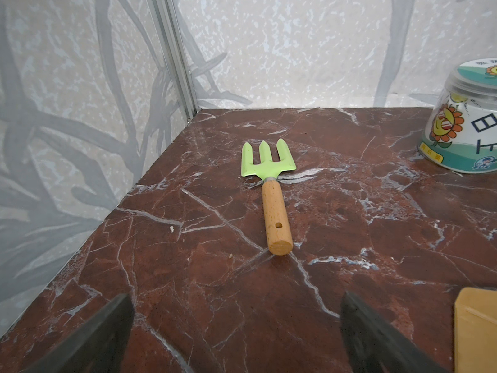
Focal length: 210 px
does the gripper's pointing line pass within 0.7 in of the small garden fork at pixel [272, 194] No
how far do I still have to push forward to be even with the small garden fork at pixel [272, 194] 5.1 in forward.
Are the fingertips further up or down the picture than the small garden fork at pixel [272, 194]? Down.
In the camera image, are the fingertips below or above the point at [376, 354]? Above.
